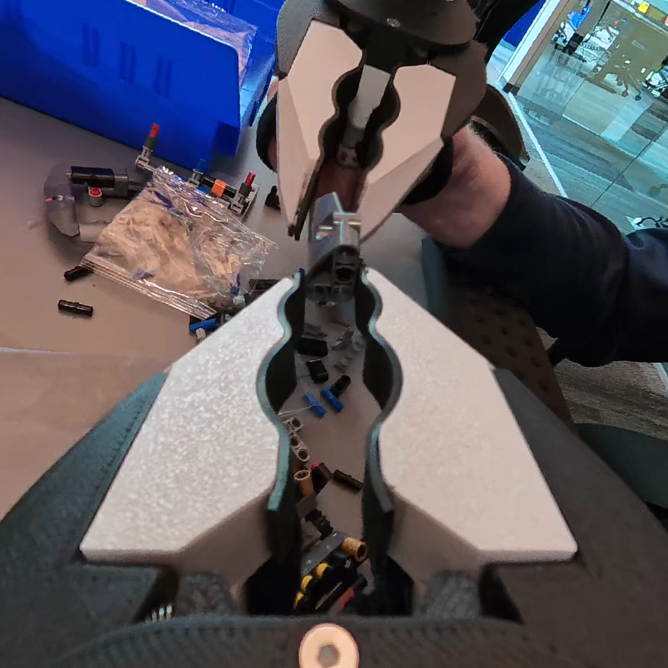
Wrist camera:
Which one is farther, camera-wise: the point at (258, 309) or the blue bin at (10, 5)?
the blue bin at (10, 5)
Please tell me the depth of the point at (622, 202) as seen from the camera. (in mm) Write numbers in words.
three thousand one hundred forty-two millimetres
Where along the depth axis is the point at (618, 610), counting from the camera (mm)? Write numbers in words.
fifty-seven millimetres
